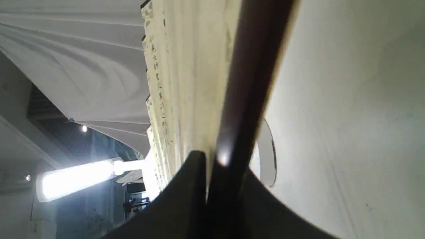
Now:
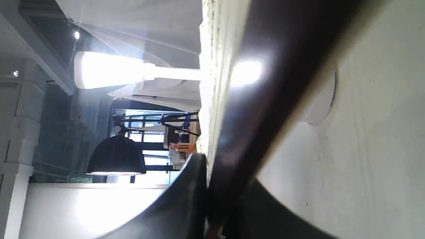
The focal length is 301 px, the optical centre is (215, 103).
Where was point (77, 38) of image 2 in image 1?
[85, 131]
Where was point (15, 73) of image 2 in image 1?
[27, 177]
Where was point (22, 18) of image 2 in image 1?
[30, 124]
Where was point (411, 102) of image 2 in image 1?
[309, 160]
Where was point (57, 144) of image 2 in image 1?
out of view
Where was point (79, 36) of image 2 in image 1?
[86, 129]
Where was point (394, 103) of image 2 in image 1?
[302, 162]
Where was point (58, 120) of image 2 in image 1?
[73, 216]
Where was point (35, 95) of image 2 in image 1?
hidden
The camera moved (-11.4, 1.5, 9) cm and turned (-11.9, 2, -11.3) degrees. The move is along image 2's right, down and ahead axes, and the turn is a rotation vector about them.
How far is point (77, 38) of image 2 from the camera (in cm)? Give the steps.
Match in image 1: (85, 131)
Lens distortion: small
Without the rotation = (85, 131) rotated by (11.9, -2, 11.3) degrees = (74, 41)
Parallax in x = 74 − 77 = -3 px, too small to triangulate
Depth ≈ 495.6 cm
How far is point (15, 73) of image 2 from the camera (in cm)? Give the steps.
Match in image 1: (27, 177)
Lens distortion: small
Without the rotation = (27, 177) rotated by (11.9, -2, 11.3) degrees = (10, 75)
Parallax in x = 10 − 15 = -5 px, too small to triangulate
Depth ≈ 431.2 cm
